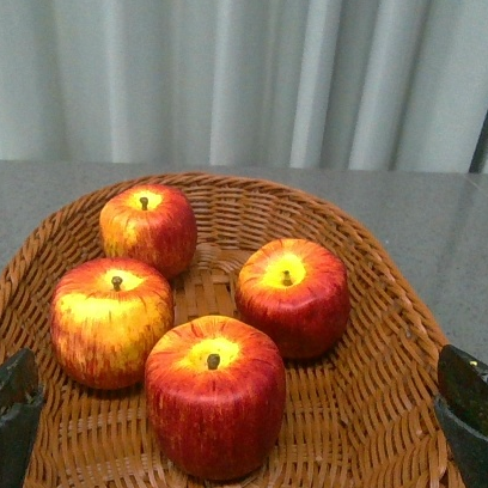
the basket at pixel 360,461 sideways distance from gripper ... Right: 3 inches.
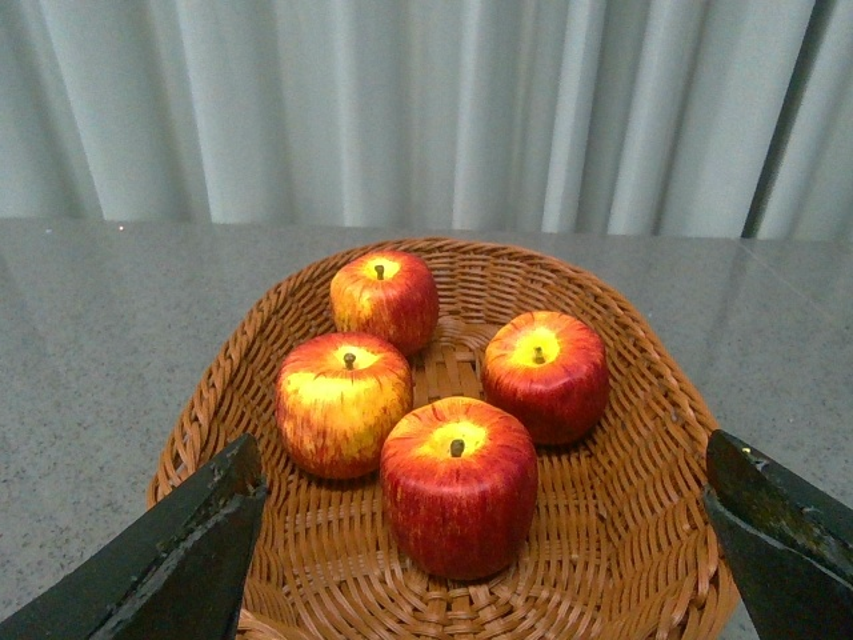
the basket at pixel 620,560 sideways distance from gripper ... Right: 3 inches.
